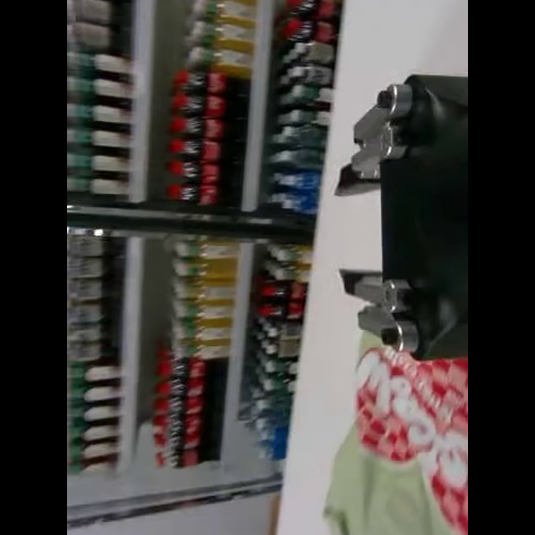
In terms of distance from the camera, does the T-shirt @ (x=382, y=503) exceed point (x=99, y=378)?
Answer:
No
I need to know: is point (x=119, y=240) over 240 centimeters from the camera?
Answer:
No
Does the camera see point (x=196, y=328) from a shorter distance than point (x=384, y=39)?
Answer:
No
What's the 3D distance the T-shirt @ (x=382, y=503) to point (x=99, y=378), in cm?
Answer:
115.4
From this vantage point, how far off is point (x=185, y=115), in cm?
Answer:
114.8
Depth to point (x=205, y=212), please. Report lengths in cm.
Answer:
119.9
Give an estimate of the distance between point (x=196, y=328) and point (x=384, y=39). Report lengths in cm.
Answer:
110.4
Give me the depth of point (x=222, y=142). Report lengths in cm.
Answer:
116.8
